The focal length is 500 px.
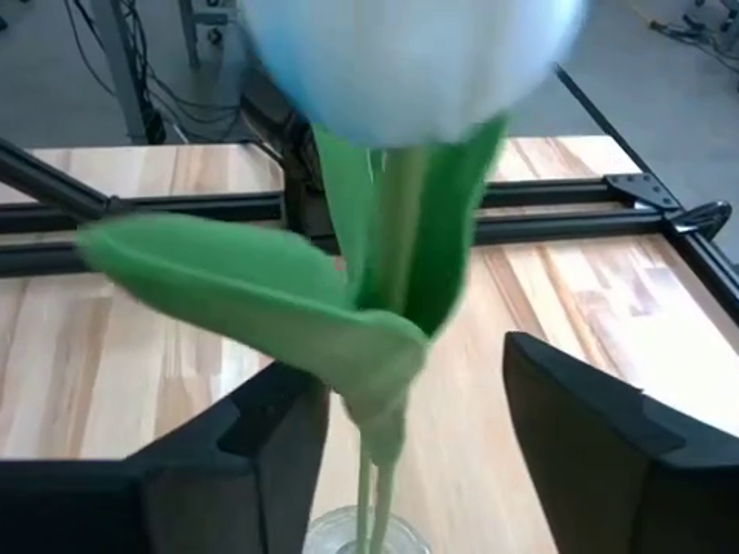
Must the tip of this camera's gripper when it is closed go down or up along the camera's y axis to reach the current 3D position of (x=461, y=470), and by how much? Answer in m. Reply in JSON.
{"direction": "down", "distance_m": 0.112}

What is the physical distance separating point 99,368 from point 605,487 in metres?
0.38

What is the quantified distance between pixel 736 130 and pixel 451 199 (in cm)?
312.1

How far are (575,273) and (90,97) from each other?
7.581 feet

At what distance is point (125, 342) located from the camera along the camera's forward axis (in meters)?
0.39

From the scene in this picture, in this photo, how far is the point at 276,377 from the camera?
8.2cm

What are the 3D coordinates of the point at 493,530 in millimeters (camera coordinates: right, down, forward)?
(77, 158, 310)

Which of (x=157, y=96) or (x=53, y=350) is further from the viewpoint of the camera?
(x=157, y=96)

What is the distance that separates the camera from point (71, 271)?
0.42 metres

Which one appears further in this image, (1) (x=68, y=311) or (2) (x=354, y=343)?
(1) (x=68, y=311)

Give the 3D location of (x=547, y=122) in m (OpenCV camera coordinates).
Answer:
(0.853, -0.741, 2.364)

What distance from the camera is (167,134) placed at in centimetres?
151.8

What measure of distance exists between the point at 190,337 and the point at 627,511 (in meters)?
0.37

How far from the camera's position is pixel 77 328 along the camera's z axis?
15.33 inches

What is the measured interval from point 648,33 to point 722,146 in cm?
139.3

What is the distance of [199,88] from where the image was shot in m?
2.00

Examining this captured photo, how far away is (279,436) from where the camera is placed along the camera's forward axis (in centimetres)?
6.8

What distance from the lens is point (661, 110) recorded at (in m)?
2.55

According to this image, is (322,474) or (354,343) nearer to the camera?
(354,343)

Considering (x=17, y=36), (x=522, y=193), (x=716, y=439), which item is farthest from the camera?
(x=17, y=36)

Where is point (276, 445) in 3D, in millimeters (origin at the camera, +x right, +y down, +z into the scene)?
(-12, 22, 67)

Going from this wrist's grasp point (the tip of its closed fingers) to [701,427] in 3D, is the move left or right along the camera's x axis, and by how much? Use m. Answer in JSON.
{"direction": "right", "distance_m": 0.030}

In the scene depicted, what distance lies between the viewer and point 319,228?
44.0cm

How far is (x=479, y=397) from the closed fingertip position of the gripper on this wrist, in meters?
0.28

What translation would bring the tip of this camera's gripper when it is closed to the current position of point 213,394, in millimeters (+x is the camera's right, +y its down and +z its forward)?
(-125, 67, 251)

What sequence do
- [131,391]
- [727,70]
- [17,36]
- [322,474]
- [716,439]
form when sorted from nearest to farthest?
[716,439] → [322,474] → [131,391] → [17,36] → [727,70]

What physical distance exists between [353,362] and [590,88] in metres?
3.02
